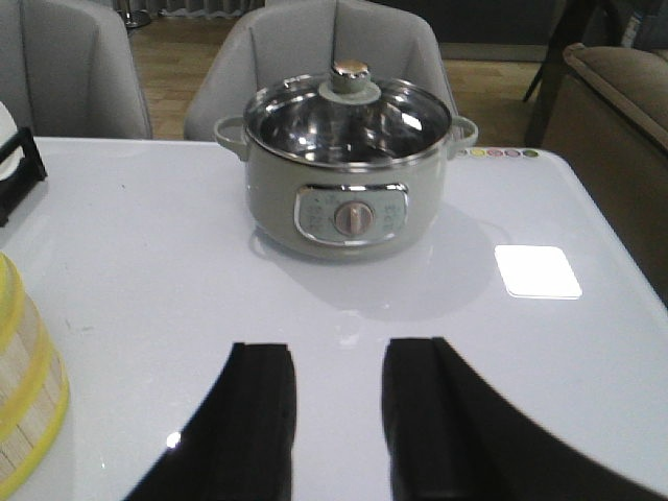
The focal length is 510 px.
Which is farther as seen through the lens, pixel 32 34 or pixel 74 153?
pixel 32 34

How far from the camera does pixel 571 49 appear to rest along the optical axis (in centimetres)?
147.9

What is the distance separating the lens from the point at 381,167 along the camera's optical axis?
0.511 meters

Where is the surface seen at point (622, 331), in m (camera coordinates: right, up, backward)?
(0.301, -0.096, -0.535)

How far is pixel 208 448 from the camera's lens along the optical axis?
0.080 metres

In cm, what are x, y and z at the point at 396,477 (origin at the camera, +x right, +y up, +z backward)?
(1.0, -3.7, -8.1)

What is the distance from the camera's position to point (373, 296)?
56.4cm

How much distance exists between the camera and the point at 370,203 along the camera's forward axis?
0.523 meters

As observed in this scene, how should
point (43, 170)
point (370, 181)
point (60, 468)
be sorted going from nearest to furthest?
1. point (60, 468)
2. point (370, 181)
3. point (43, 170)

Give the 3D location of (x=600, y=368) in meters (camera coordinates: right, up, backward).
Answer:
(0.259, -0.125, -0.498)

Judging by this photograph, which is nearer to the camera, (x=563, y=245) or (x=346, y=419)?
(x=346, y=419)

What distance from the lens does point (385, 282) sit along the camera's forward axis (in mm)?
583

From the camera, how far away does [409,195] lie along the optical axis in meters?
0.544

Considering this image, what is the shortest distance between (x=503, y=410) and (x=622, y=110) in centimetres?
139.7

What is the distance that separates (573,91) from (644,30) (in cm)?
31.0

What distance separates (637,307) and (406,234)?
260 millimetres

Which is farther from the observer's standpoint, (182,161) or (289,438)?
(182,161)

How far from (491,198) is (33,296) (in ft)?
1.893

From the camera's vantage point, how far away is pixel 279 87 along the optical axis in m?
0.625

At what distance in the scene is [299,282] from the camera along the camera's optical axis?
57.8 cm

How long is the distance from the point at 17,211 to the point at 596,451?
696 mm

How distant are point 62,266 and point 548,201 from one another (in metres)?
0.625

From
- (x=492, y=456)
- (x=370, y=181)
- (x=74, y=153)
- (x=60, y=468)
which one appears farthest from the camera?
(x=74, y=153)
